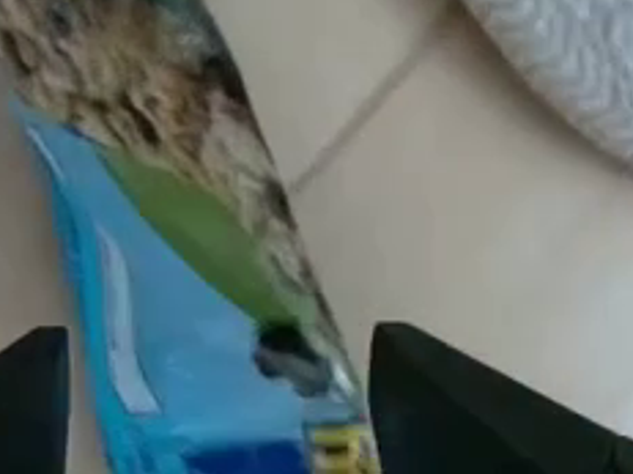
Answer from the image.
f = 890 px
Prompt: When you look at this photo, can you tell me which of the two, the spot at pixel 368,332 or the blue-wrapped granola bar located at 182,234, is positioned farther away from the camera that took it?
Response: The spot at pixel 368,332 sits farther back.

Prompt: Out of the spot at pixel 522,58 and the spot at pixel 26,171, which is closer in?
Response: The spot at pixel 26,171 is in front.

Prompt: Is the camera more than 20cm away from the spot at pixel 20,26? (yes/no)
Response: no

